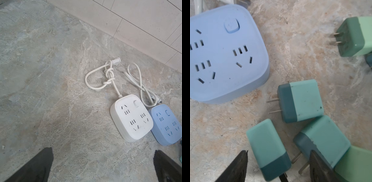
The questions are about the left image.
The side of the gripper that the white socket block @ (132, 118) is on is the right.
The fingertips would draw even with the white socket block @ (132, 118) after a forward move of 144 millimeters.
